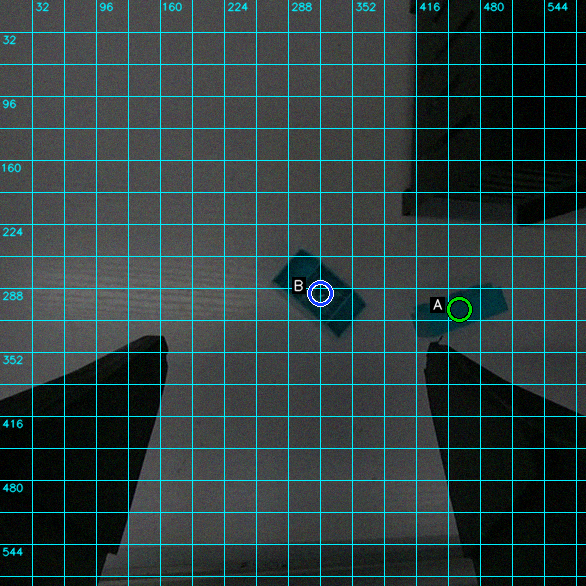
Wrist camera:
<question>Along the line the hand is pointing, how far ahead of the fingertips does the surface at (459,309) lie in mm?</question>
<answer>Roughly 135 millimetres.</answer>
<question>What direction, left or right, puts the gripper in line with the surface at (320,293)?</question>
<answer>Right.</answer>
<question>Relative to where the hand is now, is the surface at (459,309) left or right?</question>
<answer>Right.</answer>
